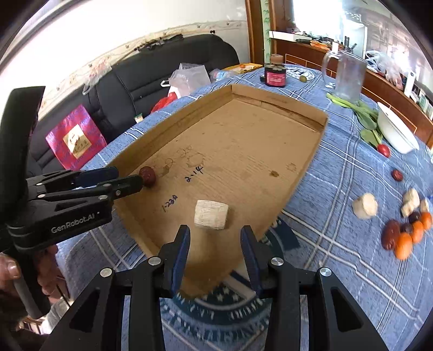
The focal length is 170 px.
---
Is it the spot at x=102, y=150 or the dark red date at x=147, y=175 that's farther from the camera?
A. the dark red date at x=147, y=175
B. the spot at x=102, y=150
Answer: B
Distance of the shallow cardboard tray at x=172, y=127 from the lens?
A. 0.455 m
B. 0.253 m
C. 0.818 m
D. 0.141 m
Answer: B
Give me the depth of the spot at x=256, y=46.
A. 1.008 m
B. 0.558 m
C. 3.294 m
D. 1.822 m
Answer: A
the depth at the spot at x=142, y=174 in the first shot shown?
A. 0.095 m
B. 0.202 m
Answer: B
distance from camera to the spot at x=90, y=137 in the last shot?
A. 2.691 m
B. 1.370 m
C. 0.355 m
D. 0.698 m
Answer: D
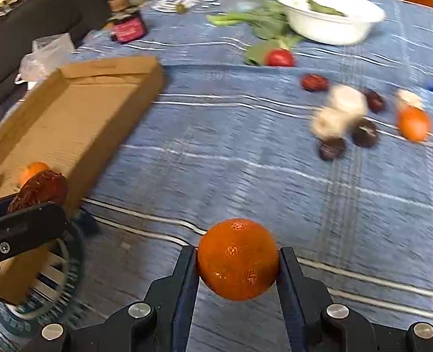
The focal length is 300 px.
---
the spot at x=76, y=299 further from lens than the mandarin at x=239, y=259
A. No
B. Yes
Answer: B
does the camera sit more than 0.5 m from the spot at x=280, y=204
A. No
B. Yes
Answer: A
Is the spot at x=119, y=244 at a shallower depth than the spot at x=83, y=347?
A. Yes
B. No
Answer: B
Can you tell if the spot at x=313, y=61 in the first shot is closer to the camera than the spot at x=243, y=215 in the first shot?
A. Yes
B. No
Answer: B
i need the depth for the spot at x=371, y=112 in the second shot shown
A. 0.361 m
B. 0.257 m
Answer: B
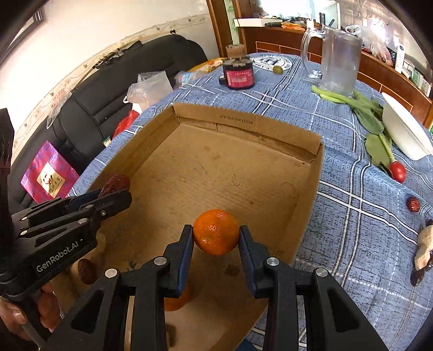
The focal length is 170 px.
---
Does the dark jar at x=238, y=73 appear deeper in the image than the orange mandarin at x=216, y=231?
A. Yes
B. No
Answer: A
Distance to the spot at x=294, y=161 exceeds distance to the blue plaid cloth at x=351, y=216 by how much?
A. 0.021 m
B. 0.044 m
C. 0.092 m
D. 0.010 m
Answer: B
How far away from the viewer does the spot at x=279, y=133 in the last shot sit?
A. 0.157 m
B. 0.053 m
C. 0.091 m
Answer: A
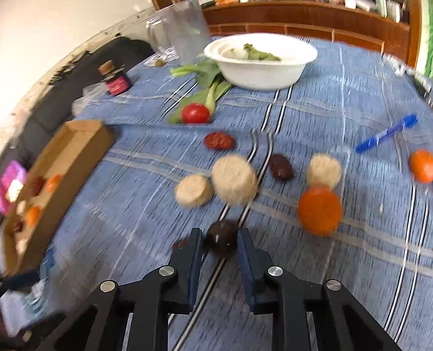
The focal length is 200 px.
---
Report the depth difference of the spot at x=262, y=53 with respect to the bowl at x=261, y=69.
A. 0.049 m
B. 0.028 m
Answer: A
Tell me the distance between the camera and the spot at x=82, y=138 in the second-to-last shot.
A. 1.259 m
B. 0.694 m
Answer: B
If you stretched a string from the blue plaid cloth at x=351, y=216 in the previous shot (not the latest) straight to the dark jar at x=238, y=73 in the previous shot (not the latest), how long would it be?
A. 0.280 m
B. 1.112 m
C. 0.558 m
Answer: A
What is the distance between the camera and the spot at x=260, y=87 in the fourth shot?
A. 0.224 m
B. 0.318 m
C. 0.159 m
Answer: A
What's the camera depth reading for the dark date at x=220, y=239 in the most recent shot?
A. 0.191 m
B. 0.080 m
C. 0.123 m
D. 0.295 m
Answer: C
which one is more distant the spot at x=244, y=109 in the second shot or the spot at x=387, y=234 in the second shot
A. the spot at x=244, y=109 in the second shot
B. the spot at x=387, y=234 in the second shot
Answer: A
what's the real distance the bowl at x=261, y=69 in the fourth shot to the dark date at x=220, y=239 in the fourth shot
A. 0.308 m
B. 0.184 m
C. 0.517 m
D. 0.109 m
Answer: B
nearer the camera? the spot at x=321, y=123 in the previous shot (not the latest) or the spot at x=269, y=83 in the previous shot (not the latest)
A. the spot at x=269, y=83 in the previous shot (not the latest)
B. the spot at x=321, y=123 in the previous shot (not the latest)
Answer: B
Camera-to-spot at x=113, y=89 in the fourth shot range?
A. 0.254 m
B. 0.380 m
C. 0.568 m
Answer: B
